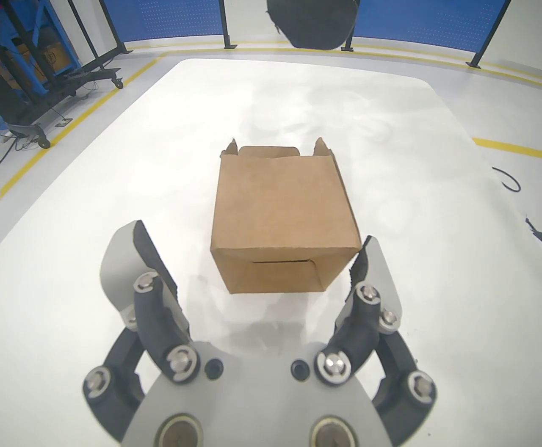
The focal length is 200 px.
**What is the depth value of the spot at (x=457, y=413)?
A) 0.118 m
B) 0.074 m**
A) 0.118 m

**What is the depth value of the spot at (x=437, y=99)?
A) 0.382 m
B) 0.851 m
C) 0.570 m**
A) 0.382 m

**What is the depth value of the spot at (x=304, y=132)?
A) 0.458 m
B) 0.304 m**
B) 0.304 m

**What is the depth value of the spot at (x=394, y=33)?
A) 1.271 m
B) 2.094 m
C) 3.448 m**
B) 2.094 m

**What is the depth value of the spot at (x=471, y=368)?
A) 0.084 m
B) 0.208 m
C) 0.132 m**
C) 0.132 m

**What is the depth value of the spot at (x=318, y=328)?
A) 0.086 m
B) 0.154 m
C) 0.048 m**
B) 0.154 m

